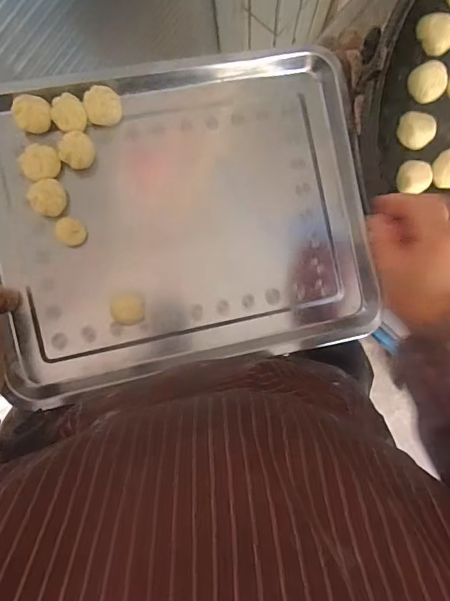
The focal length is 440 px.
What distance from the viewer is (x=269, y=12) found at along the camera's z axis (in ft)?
2.820

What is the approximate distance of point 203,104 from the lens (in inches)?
19.85

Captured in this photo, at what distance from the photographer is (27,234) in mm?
478

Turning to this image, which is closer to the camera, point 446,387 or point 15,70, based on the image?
point 446,387

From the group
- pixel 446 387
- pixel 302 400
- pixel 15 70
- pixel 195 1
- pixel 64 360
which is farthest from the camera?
pixel 195 1

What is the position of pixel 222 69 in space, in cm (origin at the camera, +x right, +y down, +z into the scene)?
(-0.3, -26.0, 50.7)

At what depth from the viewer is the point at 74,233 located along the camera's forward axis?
1.542 ft

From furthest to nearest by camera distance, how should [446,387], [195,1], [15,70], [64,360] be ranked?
[195,1] > [15,70] > [64,360] > [446,387]

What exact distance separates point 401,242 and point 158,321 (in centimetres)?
26.6

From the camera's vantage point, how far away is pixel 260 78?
1.685 ft

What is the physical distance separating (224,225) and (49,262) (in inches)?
7.71

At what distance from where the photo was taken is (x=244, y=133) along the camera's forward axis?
20.14 inches

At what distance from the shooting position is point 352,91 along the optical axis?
51.9 cm

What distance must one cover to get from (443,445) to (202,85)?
0.435 m

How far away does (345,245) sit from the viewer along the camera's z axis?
0.527 metres

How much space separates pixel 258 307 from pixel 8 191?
301mm

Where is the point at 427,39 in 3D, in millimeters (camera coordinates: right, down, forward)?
(216, -278, 482)

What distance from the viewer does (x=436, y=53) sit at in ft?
1.585

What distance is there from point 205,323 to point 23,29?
414 mm

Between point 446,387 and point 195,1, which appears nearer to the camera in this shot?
point 446,387

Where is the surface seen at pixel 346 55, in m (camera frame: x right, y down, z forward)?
(0.137, -0.276, 0.510)

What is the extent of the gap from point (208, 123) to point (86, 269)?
0.212 metres
